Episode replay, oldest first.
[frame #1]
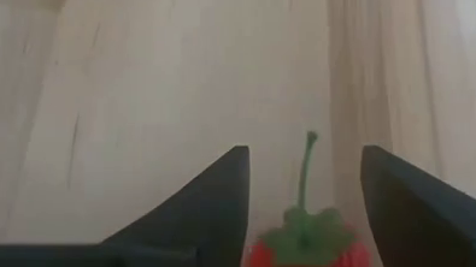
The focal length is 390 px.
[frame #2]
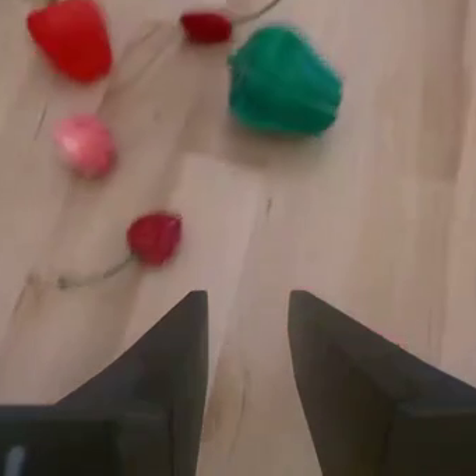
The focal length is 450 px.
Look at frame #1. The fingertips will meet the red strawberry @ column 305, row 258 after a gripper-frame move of 0.0 centimetres left, 4.1 centimetres down and 0.6 centimetres forward.
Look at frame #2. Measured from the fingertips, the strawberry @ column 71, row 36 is 17.6 centimetres away.
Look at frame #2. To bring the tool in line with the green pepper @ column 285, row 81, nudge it right.
